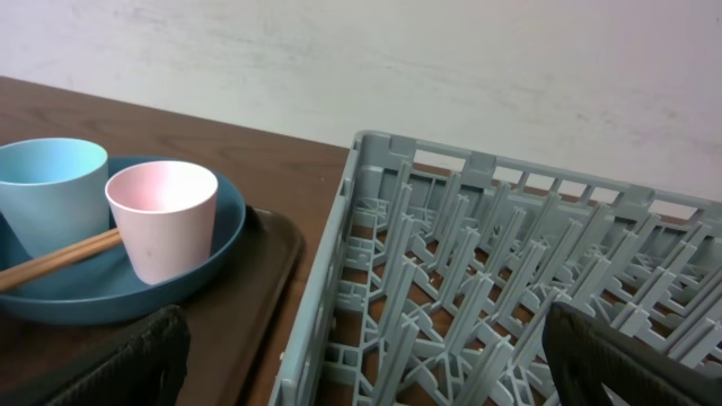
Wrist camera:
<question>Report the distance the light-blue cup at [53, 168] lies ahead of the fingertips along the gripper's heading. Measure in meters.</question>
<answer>0.209 meters ahead.</answer>
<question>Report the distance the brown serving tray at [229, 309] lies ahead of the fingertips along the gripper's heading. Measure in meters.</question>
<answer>0.158 meters ahead.</answer>
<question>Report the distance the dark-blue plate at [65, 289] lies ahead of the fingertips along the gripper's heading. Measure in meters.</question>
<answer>0.151 meters ahead.</answer>
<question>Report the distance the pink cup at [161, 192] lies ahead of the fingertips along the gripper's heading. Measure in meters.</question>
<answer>0.208 meters ahead.</answer>
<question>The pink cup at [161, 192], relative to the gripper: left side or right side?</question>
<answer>The answer is left.</answer>
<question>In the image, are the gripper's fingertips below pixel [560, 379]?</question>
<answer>No.</answer>
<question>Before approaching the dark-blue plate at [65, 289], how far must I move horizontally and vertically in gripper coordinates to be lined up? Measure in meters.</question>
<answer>It's 0.225 meters left and 0.106 meters down.</answer>
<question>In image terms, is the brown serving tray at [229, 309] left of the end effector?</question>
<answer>yes</answer>
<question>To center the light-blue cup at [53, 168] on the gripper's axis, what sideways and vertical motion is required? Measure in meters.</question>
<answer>Move 0.252 meters left and 0.028 meters down.</answer>
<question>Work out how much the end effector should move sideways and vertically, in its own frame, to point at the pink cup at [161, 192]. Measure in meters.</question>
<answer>Move the gripper 0.166 meters left and 0.049 meters down.</answer>
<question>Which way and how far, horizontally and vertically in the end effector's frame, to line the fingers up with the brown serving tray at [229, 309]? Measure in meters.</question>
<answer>It's 0.104 meters left and 0.129 meters down.</answer>
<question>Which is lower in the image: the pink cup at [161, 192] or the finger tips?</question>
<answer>The finger tips are lower in the image.</answer>
